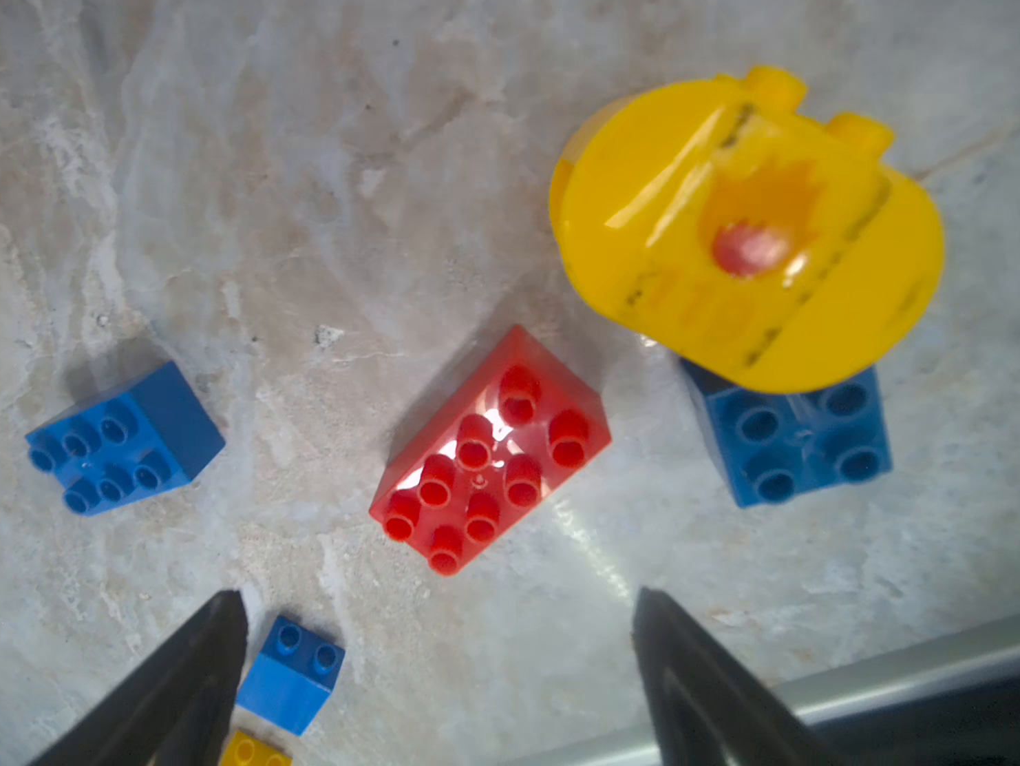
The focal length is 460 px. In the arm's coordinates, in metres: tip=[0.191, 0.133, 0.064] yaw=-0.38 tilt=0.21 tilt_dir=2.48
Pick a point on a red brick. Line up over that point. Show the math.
Red brick: pixel (489, 451)
Spot straight below the gripper: (462, 502)
Offset right in the picture ≈ 0.006 m
Offset up in the picture ≈ 0.017 m
Picture right, in the arm's axes = (cos(yaw), sin(yaw)) = (cos(-0.38), sin(-0.38)) = (0.929, -0.371)
Picture up, in the arm's axes = (-sin(yaw), cos(yaw)) = (0.371, 0.929)
Move = offset right · picture right + offset up · picture up = 0.006 · (0.929, -0.371) + 0.017 · (0.371, 0.929) = (0.012, 0.014) m
New position = tip + move = (0.191, 0.133) + (0.012, 0.014) = (0.203, 0.147) m
Length of the move = √(0.012² + 0.014²) = 0.018 m
Lined up before moving (within 0.02 m)? 0.018 < 0.02, so yes
